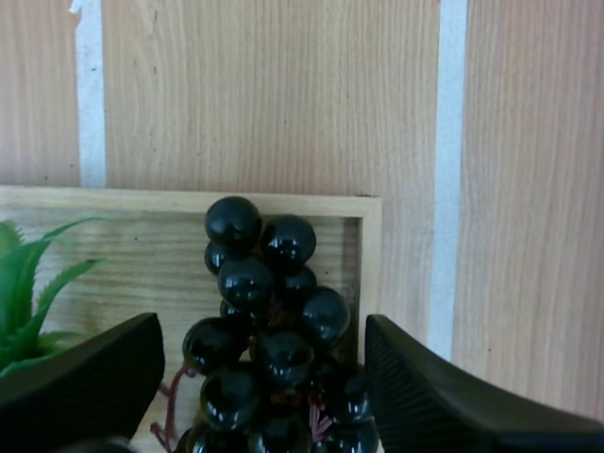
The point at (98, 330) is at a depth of 16.7 centimetres.
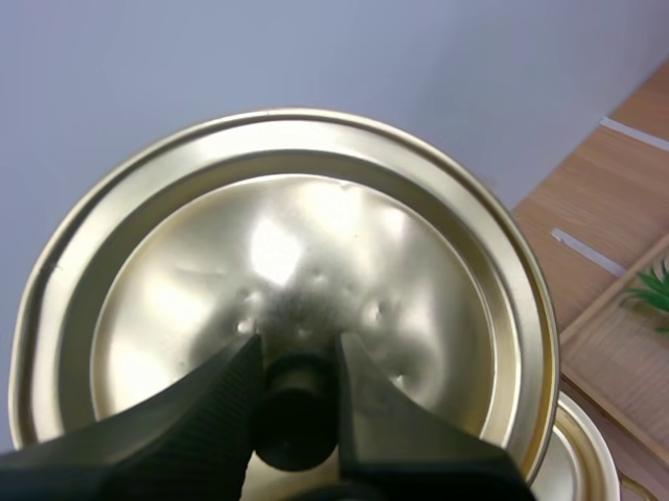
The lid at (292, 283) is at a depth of 14.7 centimetres.
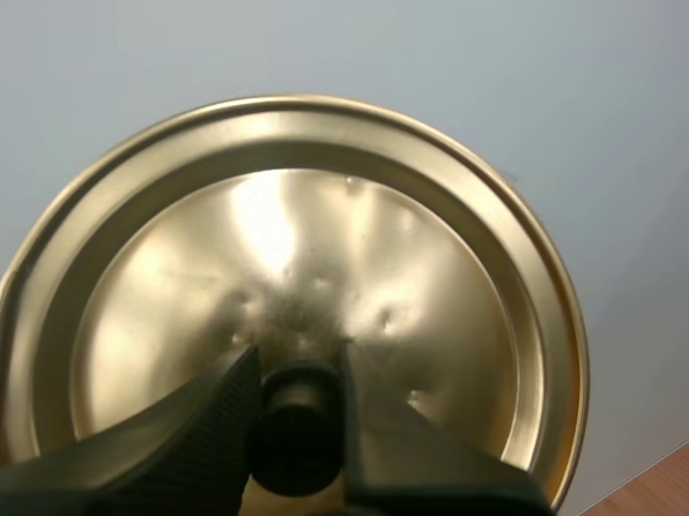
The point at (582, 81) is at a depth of 33.6 centimetres.
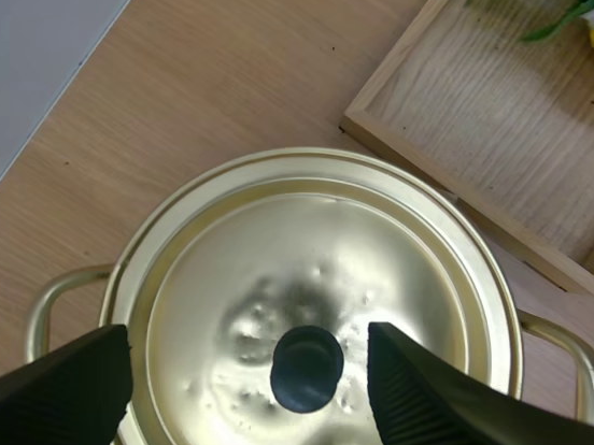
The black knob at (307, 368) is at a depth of 13.8 centimetres.
